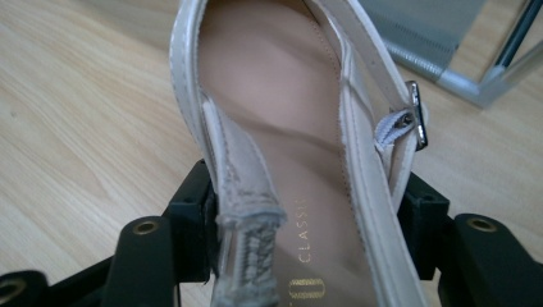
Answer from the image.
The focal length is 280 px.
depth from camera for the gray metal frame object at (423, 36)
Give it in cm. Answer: 19.8
